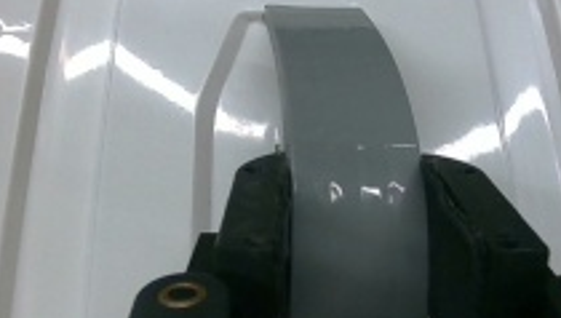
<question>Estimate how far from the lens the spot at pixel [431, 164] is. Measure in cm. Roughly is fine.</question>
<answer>9 centimeters</answer>
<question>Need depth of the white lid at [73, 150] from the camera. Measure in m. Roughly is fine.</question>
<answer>0.16 meters</answer>
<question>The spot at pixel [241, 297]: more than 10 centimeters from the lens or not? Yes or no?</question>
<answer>no</answer>
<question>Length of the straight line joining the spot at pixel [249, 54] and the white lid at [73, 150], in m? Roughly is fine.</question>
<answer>0.05 meters</answer>
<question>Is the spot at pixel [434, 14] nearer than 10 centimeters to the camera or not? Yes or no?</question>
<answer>no</answer>
